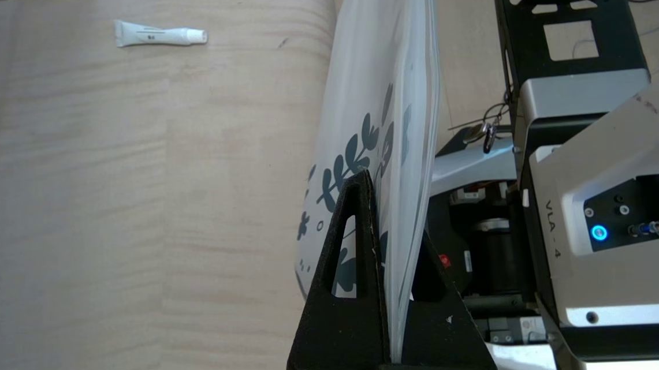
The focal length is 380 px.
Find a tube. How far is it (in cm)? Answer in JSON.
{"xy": [134, 33], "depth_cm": 28.3}
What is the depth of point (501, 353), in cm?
65.4
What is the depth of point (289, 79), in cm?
28.0
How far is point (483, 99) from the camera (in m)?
1.114
